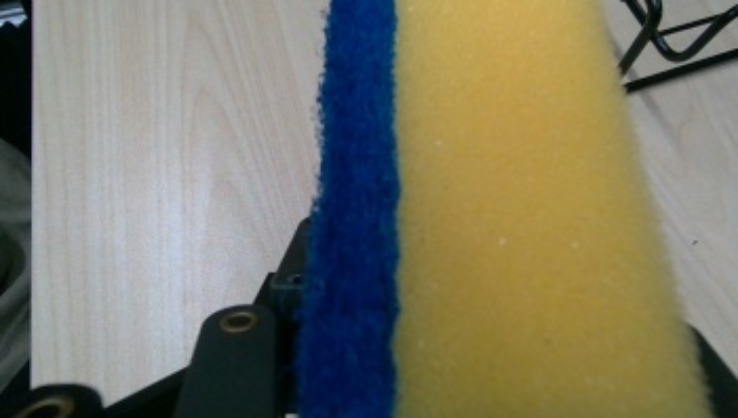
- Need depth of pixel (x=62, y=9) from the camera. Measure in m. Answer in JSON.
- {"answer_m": 0.210}
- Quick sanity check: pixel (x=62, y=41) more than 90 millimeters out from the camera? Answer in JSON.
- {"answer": true}
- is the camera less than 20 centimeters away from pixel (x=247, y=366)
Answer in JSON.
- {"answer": true}
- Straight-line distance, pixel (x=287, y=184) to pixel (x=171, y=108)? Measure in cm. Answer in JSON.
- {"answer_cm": 6.1}
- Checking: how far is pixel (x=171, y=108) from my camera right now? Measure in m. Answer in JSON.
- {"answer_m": 0.186}
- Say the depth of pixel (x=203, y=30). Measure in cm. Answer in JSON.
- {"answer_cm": 20.2}
